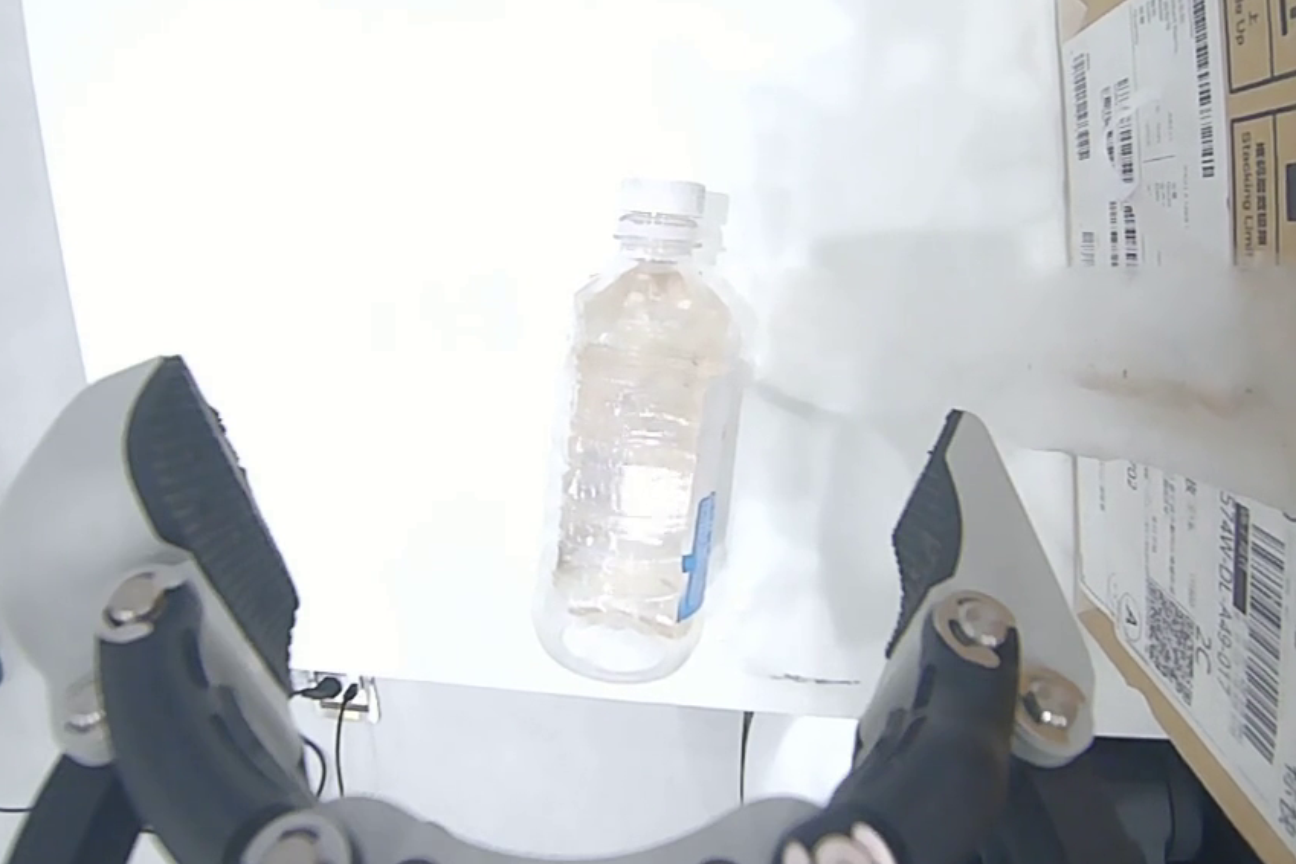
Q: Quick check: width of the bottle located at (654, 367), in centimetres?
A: That'd be about 6.6 cm.
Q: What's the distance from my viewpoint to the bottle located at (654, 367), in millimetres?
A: 264 mm.
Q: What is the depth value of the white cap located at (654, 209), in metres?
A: Roughly 0.245 m.
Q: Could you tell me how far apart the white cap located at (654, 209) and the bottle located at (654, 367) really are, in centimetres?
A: ~5.6 cm
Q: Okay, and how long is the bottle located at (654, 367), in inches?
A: around 7.1 in
